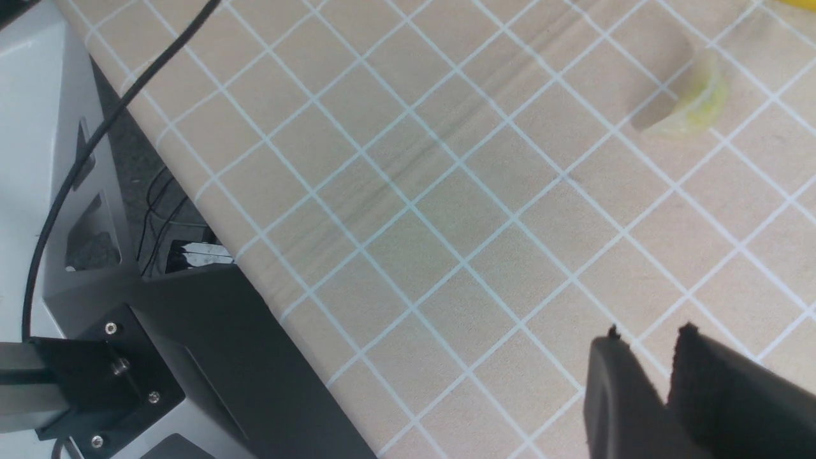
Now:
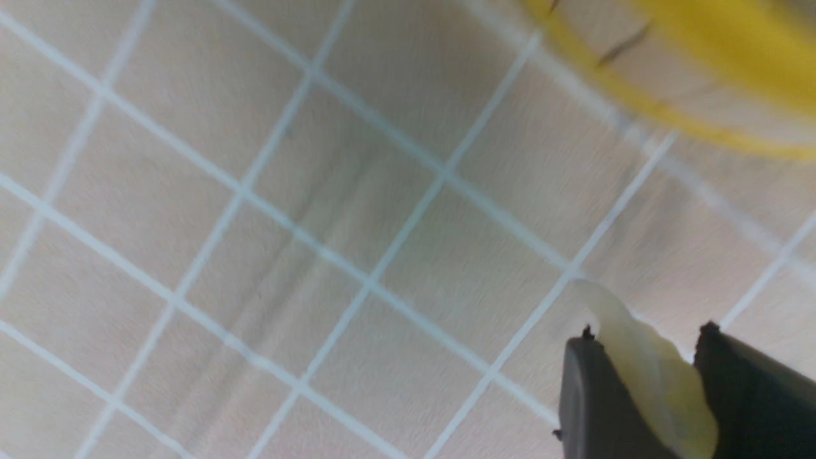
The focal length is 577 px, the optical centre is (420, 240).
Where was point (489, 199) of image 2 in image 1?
[672, 20]
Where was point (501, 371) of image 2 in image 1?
[661, 104]
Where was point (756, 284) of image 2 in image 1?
[800, 83]
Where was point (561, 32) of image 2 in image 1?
out of view
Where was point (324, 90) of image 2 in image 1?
out of view
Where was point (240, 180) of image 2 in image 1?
out of view
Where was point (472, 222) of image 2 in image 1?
[661, 29]
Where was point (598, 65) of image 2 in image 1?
out of view
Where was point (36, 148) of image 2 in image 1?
out of view
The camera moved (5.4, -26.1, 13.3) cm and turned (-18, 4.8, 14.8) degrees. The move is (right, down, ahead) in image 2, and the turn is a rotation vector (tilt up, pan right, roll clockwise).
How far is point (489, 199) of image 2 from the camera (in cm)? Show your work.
Same point in image 1: (672, 20)
Lens distortion: small
Without the rotation = (672, 20) rotated by (18, -4.8, -14.8) degrees = (562, -279)
Disparity in y = -279 - 199 = -478 px
Pixels from centre = -279 - 240 = -519 px
Depth = (focal length * move down - pixels from centre * move ahead) / disparity = (577 * (-26.1) - (-519) * 13.3) / (-478) = (-15059.7 - (-6902.7)) / (-478) = -8157 / (-478) = 17.1 cm
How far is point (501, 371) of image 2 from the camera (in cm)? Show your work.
Same point in image 1: (661, 104)
Lens distortion: small
Without the rotation = (661, 104) rotated by (18, -4.8, -14.8) degrees = (566, -162)
Disparity in y = -162 - 371 = -533 px
Pixels from centre = -162 - 240 = -402 px
Depth = (focal length * move down - pixels from centre * move ahead) / disparity = (577 * (-26.1) - (-402) * 13.3) / (-533) = (-15059.7 - (-5346.6)) / (-533) = -9713.1 / (-533) = 18.2 cm
